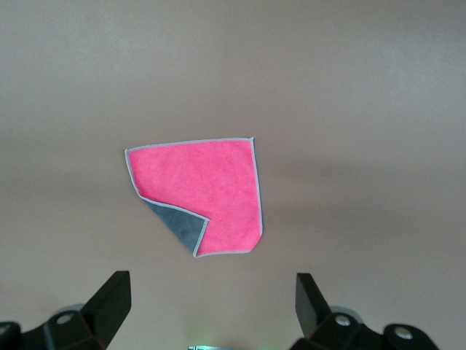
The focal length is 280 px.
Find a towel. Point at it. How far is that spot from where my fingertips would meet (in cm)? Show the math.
Where the fingertips would meet: pixel (216, 278), depth ≈ 16.4 cm
Towel: pixel (199, 185), depth ≈ 54.5 cm
Forward = object depth − fingertip depth = 54.5 − 16.4 = 38.1 cm
Right of the fingertips ≈ -5.7 cm
Down from the fingertips ≈ -4.2 cm
Total distance = √(forward² + right² + down²) = √(38.1² + (-5.7)² + (-4.2)²) = 38.8 cm
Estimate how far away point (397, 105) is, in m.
0.506
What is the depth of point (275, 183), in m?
0.545
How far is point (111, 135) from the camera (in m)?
0.520
